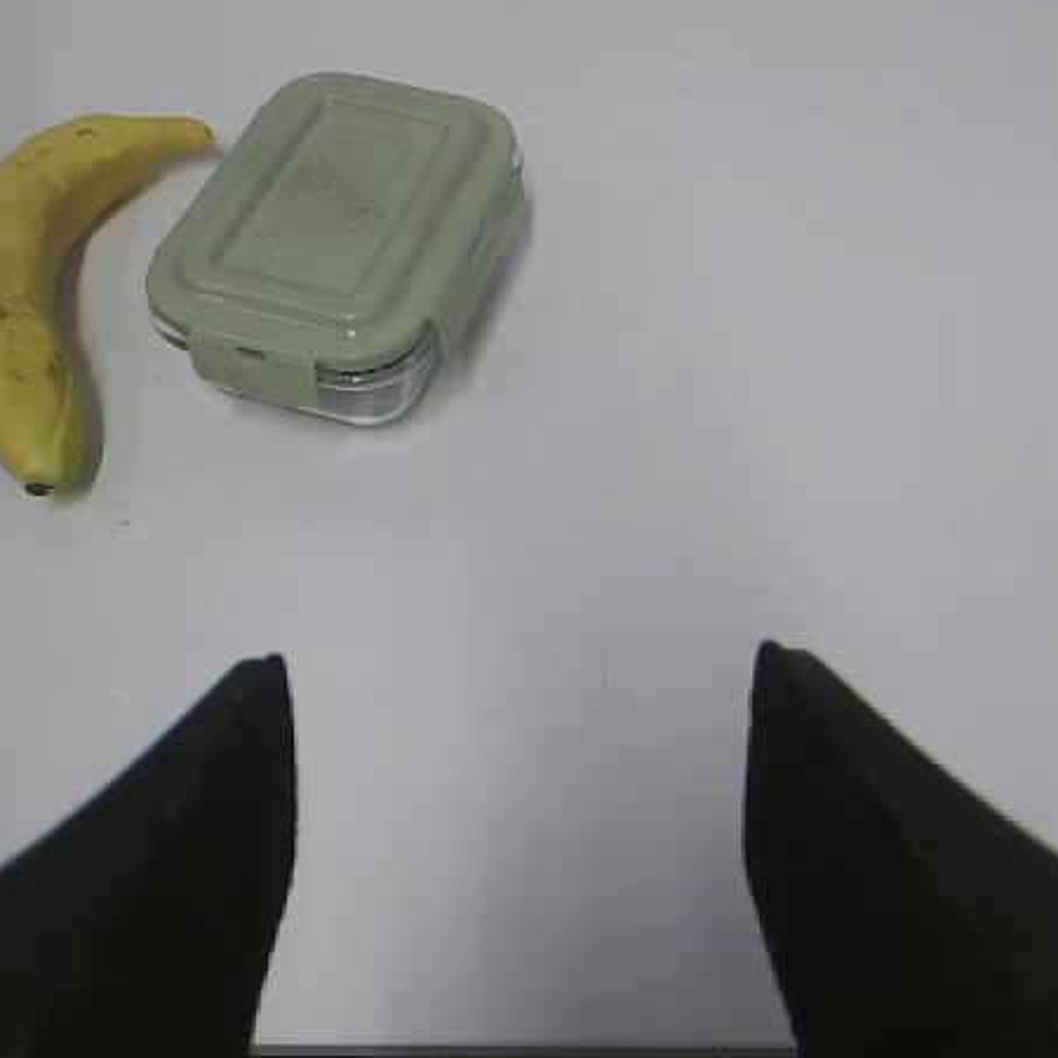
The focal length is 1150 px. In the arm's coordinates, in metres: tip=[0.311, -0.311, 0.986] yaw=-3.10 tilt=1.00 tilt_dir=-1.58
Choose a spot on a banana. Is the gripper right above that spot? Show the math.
Banana: pixel (57, 184)
Where the gripper would land: (444, 1048)
Gap right in the picture: about -0.159 m
Gap up in the picture: about 0.311 m
Picture right, in the arm's axes = (cos(yaw), sin(yaw)) = (cos(-3.10), sin(-3.10)) = (-0.999, -0.042)
Picture up, in the arm's axes = (-sin(yaw), cos(yaw)) = (0.042, -0.999)
Move = gap right * picture right + gap up * picture up = -0.159 * (-0.999, -0.042) + 0.311 * (0.042, -0.999) = (0.172, -0.304) m
New position = tip + move = (0.311, -0.311) + (0.172, -0.304) = (0.483, -0.615) m
Distance to move = sqrt(0.172^2 + (-0.304)^2) = 0.349 m
Lined up (within 0.02 m)? 0.349 >= 0.02, so no
